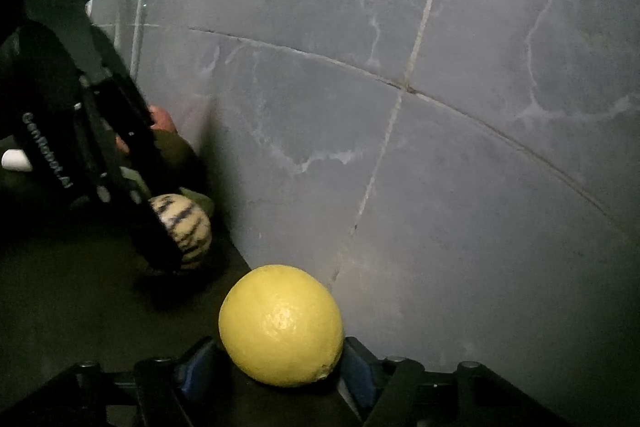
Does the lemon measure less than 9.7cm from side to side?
Yes

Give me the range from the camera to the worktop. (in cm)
About 16cm

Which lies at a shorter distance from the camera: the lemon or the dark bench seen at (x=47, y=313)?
The lemon

